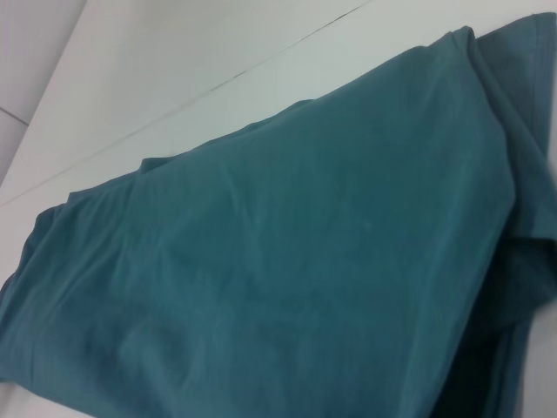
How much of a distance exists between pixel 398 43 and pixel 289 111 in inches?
3.60

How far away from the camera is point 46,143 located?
32.46 inches

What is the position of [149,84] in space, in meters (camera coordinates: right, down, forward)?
(-0.163, -0.156, 0.645)

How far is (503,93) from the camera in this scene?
265 millimetres

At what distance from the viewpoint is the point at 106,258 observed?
0.46 m

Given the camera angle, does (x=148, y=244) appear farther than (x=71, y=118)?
No

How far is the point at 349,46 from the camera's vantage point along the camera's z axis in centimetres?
39.5

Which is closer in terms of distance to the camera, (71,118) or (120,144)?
(120,144)

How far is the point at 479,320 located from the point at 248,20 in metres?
0.42

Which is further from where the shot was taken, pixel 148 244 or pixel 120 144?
pixel 120 144

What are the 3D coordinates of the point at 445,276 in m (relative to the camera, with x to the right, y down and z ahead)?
(0.071, 0.029, 0.234)

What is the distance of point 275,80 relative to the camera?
0.45 m

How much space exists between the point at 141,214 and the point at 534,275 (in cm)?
33.7

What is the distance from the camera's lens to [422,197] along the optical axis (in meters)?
0.27

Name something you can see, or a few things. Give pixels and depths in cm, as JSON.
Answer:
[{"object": "shirt", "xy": [287, 262], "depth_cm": 30.8}]

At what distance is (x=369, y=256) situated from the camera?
27.0cm

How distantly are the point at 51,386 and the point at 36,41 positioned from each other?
82.6 cm

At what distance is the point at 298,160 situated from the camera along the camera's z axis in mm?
346
